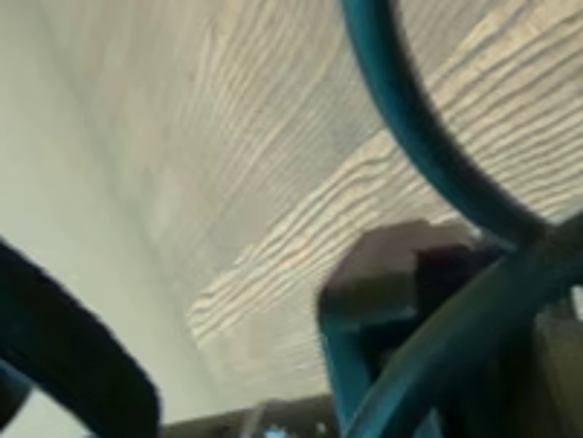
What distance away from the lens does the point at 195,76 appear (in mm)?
640

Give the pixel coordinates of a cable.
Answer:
(381, 42)

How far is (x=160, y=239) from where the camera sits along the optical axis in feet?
2.943

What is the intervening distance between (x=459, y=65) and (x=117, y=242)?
63.9 cm

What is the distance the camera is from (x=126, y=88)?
31.91 inches

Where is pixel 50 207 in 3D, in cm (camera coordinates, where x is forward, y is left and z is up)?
(94.3, 23.4, 1.3)

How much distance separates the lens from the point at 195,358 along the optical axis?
0.945 meters

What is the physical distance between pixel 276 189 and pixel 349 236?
8.7cm

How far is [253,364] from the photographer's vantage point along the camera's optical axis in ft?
2.573

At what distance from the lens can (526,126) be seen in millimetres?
342

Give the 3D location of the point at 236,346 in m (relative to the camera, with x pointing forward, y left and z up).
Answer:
(0.811, 0.045, -0.106)

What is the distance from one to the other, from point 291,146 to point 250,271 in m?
0.174

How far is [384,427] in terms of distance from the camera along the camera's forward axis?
0.283ft

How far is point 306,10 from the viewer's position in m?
0.460

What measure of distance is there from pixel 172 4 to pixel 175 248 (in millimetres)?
291
